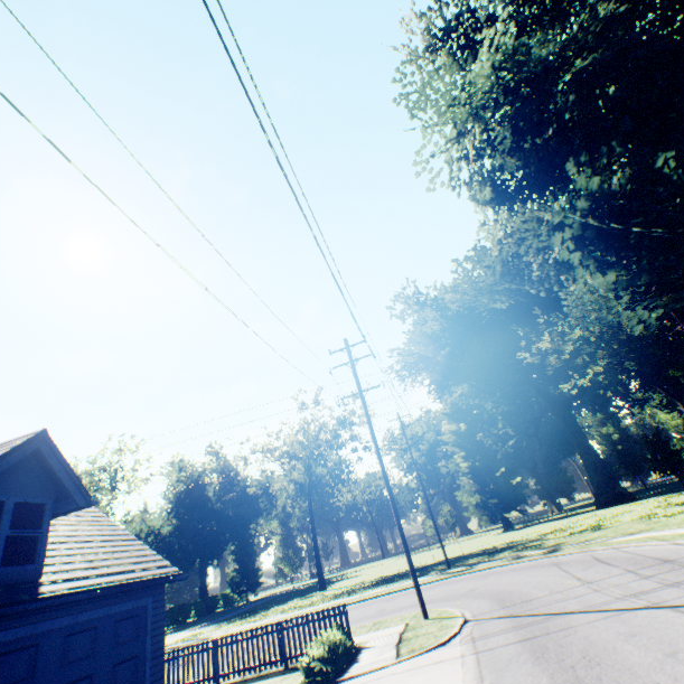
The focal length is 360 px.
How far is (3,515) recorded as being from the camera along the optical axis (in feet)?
26.0

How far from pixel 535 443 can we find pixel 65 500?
74.4m

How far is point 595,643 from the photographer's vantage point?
718 cm

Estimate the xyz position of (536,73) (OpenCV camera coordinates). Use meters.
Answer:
(10.00, -13.76, 18.28)

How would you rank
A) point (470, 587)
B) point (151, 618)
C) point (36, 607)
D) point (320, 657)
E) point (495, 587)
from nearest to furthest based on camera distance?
point (36, 607)
point (320, 657)
point (151, 618)
point (495, 587)
point (470, 587)

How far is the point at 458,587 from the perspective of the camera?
17.7 m

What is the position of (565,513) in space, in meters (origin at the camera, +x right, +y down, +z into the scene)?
(33.99, 25.95, 54.42)

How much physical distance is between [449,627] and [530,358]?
88.2 feet

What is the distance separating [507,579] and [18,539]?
17941 millimetres

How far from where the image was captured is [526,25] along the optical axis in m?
19.8

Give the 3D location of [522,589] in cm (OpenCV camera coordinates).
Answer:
(676, 926, 1346)

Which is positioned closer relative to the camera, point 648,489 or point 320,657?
point 320,657

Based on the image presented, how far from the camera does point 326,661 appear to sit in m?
9.77

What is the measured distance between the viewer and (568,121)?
18000 mm

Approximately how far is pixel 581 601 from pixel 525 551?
50.5 feet

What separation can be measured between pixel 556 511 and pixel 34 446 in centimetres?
7767

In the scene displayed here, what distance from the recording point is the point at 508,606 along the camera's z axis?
11.8 m

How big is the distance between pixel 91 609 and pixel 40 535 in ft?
7.36

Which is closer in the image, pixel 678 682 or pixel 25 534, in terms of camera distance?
pixel 678 682

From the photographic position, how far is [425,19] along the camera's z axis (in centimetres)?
2186

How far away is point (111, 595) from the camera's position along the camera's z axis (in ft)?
31.0

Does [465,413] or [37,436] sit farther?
[465,413]

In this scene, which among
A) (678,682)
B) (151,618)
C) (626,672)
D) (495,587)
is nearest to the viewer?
(678,682)
